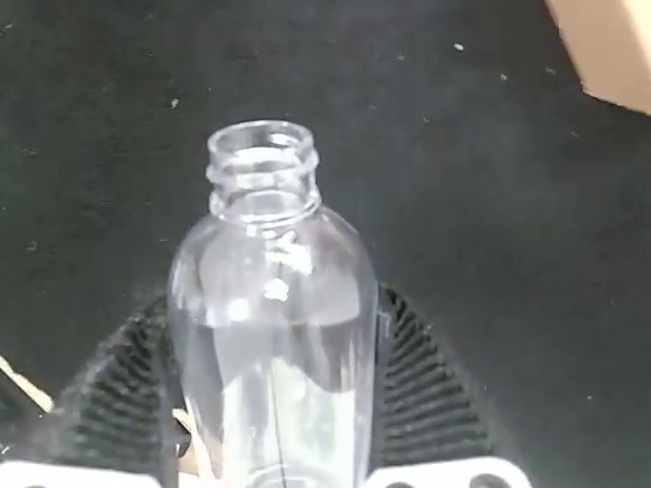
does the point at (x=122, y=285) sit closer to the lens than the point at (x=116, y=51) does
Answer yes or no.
No
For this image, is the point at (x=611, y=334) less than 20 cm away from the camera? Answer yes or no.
No
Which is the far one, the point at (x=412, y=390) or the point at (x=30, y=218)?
The point at (x=30, y=218)
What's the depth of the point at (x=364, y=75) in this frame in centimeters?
Around 20.6 cm
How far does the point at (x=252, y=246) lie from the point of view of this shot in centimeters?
Around 10.7 cm
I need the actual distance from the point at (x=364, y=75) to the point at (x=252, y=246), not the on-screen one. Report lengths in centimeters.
Around 12.1 cm
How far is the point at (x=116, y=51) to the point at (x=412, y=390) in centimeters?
Around 16.7 cm
